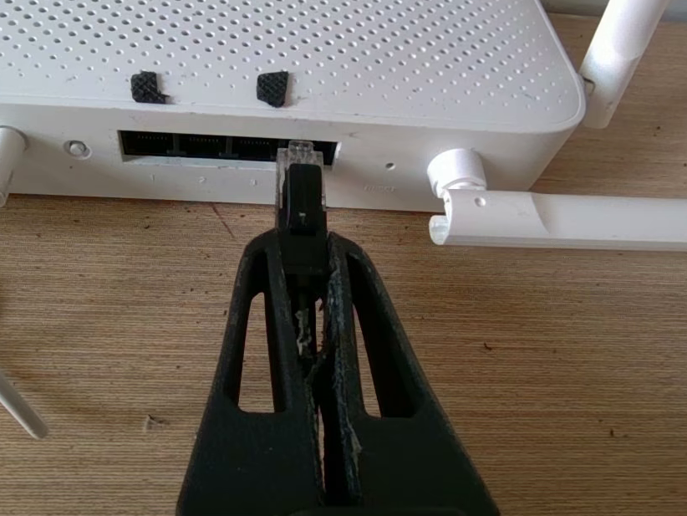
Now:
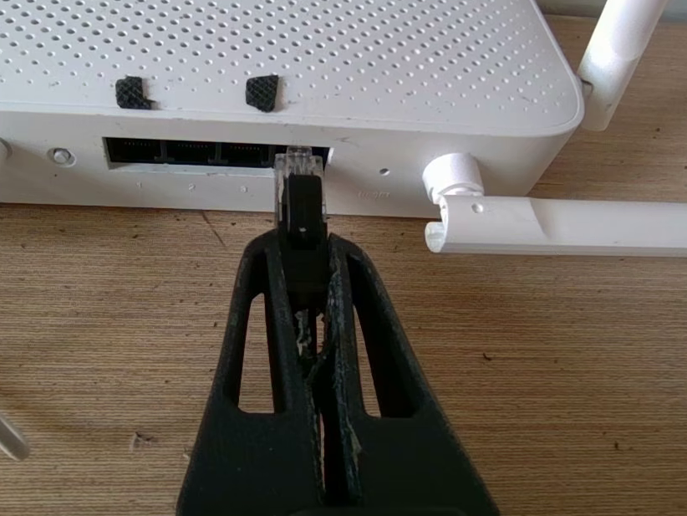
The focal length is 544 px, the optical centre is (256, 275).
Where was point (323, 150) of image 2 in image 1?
[329, 144]
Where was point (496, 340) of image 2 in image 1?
[497, 331]
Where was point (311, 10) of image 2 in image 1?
[320, 8]
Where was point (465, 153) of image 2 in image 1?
[469, 149]
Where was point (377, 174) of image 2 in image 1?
[383, 168]
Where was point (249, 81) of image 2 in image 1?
[260, 77]
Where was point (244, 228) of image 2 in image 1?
[253, 220]
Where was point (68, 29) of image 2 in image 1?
[85, 25]
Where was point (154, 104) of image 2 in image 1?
[168, 99]
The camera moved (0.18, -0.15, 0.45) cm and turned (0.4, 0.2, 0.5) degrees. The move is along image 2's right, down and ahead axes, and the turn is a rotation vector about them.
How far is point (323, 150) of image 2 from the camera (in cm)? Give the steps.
Same point in image 1: (329, 144)
Lens distortion: small
Without the rotation = (329, 144) rotated by (-0.4, -0.2, -0.5) degrees = (326, 147)
Shift in x = 326 − 323 = 3 px, too small to triangulate
Depth ≈ 13.8 cm
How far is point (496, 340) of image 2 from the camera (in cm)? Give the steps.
Same point in image 1: (497, 331)
Lens distortion: small
Without the rotation = (497, 331) rotated by (-0.4, -0.2, -0.5) degrees = (495, 333)
Shift in y = 333 − 340 = -7 px, too small to triangulate
Depth ≈ 14.0 cm
